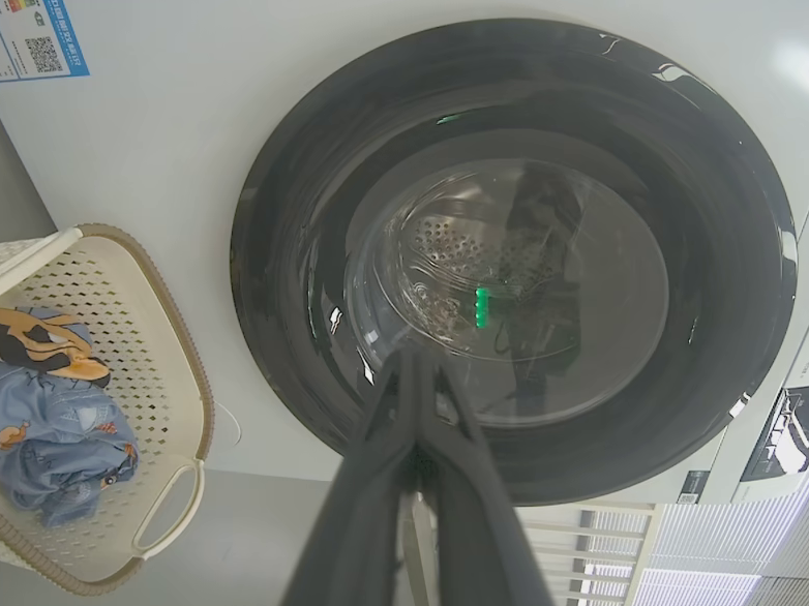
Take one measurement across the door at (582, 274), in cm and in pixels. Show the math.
True size ≈ 45.1 cm
Opposite edges: (246, 179), (781, 331)
Size in pixels = √((781 − 246)² + (331 − 179)²) = 556 px
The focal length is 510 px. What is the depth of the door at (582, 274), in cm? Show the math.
Distance from the camera = focal length × true size / size in pixels = 510 × 45.1 / 556 = 41.4 cm
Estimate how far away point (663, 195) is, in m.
0.395
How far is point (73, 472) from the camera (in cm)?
45.2
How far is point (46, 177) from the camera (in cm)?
45.6
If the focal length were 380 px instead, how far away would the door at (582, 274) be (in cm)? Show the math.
Distance from the camera = focal length × true size / size in pixels = 380 × 45.1 / 556 = 30.8 cm
